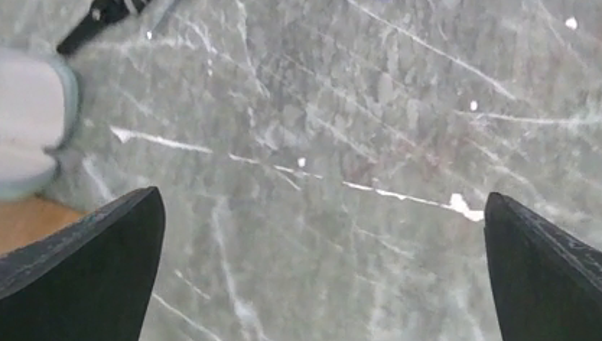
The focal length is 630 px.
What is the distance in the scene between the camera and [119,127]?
0.55m

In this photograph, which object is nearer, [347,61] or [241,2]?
[347,61]

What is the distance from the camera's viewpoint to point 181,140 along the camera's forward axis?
533mm

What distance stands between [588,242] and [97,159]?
39.8cm

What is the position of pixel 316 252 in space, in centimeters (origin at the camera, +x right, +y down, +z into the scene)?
(1.3, 6.1, 47.4)

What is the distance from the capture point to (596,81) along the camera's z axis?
46.2 cm

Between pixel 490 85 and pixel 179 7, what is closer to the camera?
pixel 490 85

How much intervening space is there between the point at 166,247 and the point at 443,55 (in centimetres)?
27.1

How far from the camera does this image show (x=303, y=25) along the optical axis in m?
0.54

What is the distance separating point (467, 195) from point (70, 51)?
38.5 cm

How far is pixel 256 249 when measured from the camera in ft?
1.60

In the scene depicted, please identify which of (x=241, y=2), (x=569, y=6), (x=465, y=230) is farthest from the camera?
(x=241, y=2)

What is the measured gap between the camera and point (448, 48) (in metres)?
0.50

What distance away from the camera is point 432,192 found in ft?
1.53

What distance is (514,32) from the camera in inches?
19.34

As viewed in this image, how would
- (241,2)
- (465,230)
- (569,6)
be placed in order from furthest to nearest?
(241,2) → (569,6) → (465,230)

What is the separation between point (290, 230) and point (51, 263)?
1.269 ft

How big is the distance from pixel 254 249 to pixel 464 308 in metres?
0.16

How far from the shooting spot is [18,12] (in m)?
0.62

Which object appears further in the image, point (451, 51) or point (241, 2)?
point (241, 2)

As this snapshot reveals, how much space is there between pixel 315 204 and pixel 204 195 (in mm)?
93

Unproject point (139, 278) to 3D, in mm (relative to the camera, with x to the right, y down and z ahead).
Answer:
(-34, 22, 136)

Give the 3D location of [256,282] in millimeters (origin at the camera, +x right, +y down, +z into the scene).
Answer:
(-32, 83, 478)
